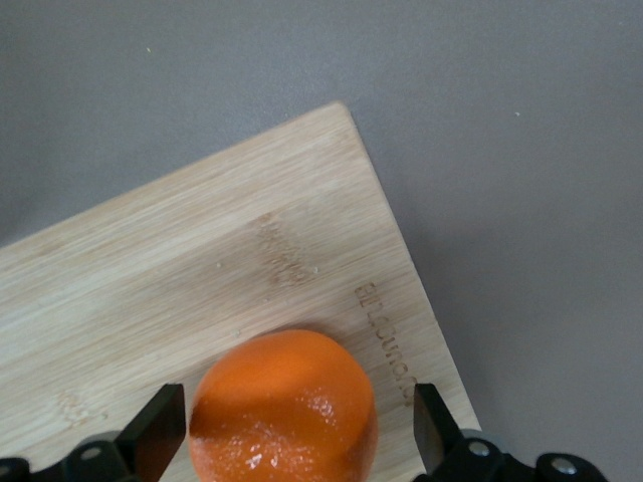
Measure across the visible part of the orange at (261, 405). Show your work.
Actual span ≈ 7.1 cm
Opposite edges: (193, 405), (374, 405)
Apparent span = 374 − 193 = 181 px
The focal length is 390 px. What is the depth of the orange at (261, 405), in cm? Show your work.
Distance = focal length × actual span / apparent span = 390 × 7.1 / 181 = 15.3 cm
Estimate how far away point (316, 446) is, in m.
0.14
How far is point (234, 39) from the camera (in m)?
0.18
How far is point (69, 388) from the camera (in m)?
0.18
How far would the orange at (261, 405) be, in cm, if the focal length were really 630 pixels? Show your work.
Distance = focal length × actual span / apparent span = 630 × 7.1 / 181 = 24.7 cm
